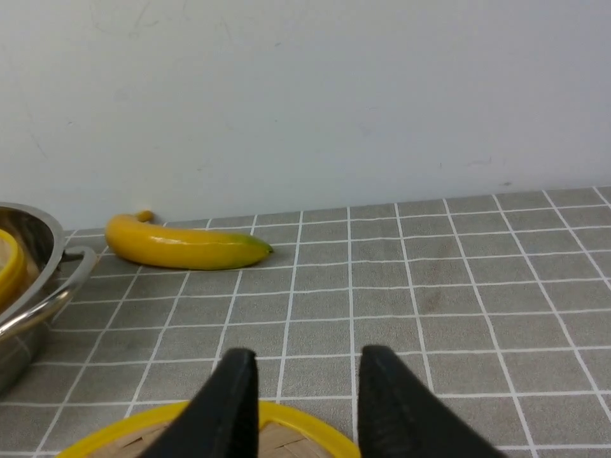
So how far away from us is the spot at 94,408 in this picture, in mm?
352 mm
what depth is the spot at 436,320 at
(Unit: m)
0.396 m
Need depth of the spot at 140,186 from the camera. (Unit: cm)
55.1 cm
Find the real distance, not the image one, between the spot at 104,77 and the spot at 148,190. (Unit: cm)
11.3 cm
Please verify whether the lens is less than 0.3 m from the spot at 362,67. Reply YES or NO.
NO
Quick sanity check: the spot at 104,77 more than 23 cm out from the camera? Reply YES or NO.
YES
